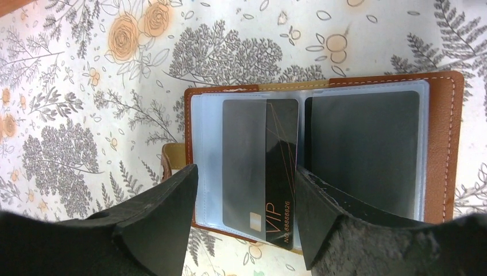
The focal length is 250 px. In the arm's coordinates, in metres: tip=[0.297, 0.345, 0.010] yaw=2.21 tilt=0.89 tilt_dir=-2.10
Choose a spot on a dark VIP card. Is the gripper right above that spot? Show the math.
Dark VIP card: pixel (281, 117)
Spot straight below the gripper: (246, 170)
Gap right in the picture ≈ 0.022 m
Gap up in the picture ≈ 0.032 m
Picture right, in the arm's axes = (cos(yaw), sin(yaw)) = (cos(2.21), sin(2.21)) = (-0.597, 0.803)
Picture up, in the arm's axes = (-sin(yaw), cos(yaw)) = (-0.803, -0.597)
Move = gap right · picture right + gap up · picture up = 0.022 · (-0.597, 0.803) + 0.032 · (-0.803, -0.597) = (-0.039, -0.001) m
Goal = tip + move = (0.297, 0.345) + (-0.039, -0.001) = (0.258, 0.344) m
Distance to move = √((-0.039)² + (-0.001)²) = 0.039 m
Lined up (within 0.02 m)? 0.039 ≥ 0.02, so no
